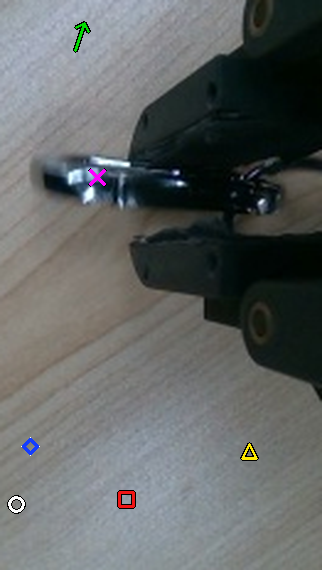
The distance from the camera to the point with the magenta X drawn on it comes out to 9.9 centimeters.
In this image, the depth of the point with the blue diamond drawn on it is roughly 12.1 centimeters.
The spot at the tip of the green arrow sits 10.6 centimeters from the camera.
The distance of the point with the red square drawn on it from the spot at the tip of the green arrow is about 10.5 centimeters.
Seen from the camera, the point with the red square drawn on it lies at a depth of 12.5 centimeters.
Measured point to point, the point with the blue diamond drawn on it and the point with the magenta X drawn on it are 6.3 centimeters apart.
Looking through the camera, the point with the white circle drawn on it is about 12.4 centimeters away.
